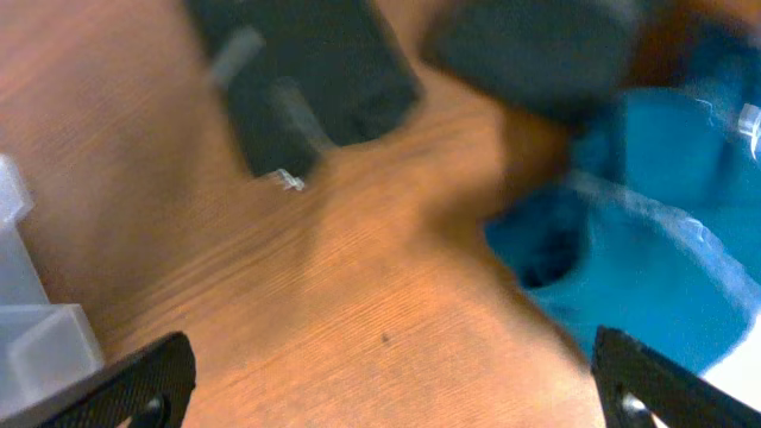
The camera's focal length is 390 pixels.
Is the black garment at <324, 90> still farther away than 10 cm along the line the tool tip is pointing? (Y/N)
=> Y
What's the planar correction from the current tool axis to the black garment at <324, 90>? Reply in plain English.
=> 3.5 cm left and 3.9 cm up to line up with the black garment at <324, 90>.
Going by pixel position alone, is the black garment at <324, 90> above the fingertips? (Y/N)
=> Y.
